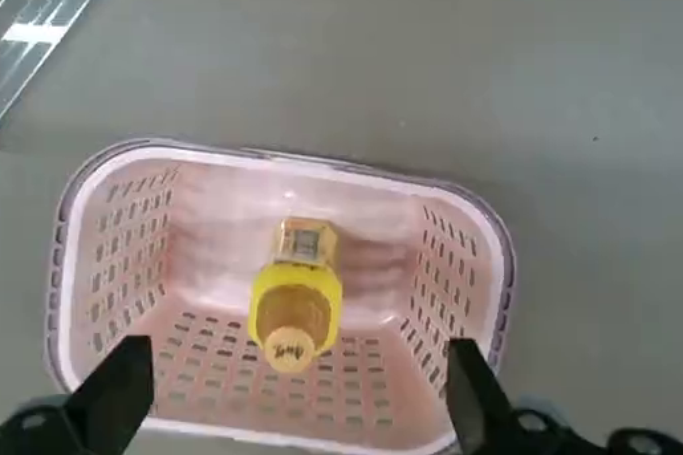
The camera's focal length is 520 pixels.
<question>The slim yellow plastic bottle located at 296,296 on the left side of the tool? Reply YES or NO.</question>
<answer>YES.</answer>
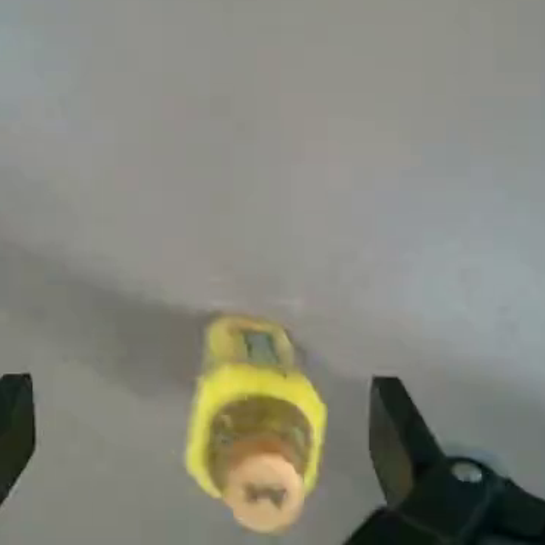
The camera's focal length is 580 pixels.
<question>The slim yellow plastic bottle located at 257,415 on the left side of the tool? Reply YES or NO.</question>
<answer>NO.</answer>
